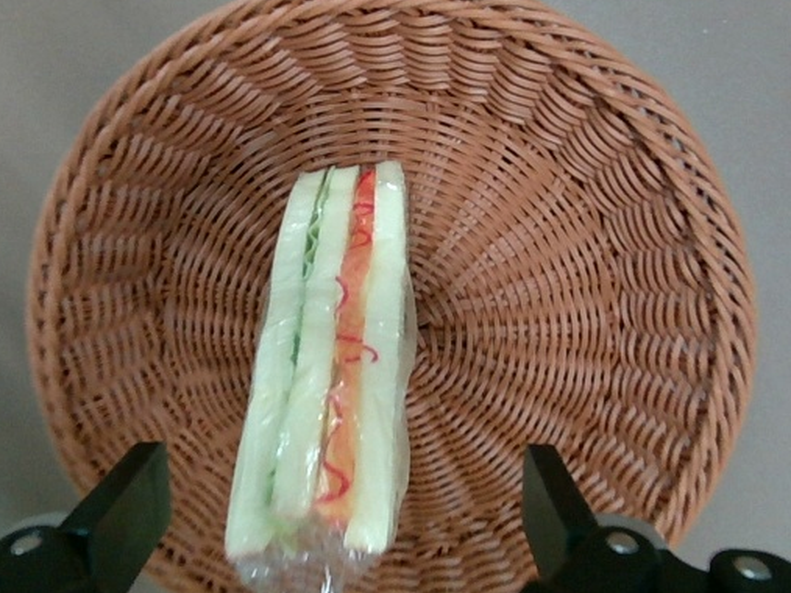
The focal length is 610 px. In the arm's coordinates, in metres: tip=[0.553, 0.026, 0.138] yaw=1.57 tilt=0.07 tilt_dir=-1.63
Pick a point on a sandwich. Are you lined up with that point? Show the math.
Sandwich: pixel (334, 376)
Where the gripper would land: (364, 403)
Error right in the picture ≈ -0.010 m
Error up in the picture ≈ 0.007 m
Picture right, in the arm's axes = (cos(yaw), sin(yaw)) = (cos(1.57), sin(1.57)) = (0.001, 1.000)
Picture up, in the arm's axes = (-sin(yaw), cos(yaw)) = (-1.000, 0.001)
Move = error right × picture right + error up × picture up = -0.010 × (0.001, 1.000) + 0.007 × (-1.000, 0.001) = (-0.007, -0.010) m
Target = tip + move = (0.553, 0.026) + (-0.007, -0.010) = (0.546, 0.016) m
Distance to move = √((-0.007)² + (-0.010)²) = 0.012 m
Lined up (within 0.02 m)? 0.012 < 0.02, so yes
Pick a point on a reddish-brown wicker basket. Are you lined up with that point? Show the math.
Reddish-brown wicker basket: pixel (563, 283)
Where the gripper would land: (364, 403)
Error right in the picture ≈ 0.081 m
Error up in the picture ≈ 0.023 m
Picture right, in the arm's axes = (cos(yaw), sin(yaw)) = (cos(1.57), sin(1.57)) = (0.001, 1.000)
Picture up, in the arm's axes = (-sin(yaw), cos(yaw)) = (-1.000, 0.001)
Move = error right × picture right + error up × picture up = 0.081 × (0.001, 1.000) + 0.023 × (-1.000, 0.001) = (-0.023, 0.081) m
Target = tip + move = (0.553, 0.026) + (-0.023, 0.081) = (0.530, 0.107) m
Distance to move = √((-0.023)² + 0.081²) = 0.084 m
Lined up (within 0.02 m)? 0.084 ≥ 0.02, so no
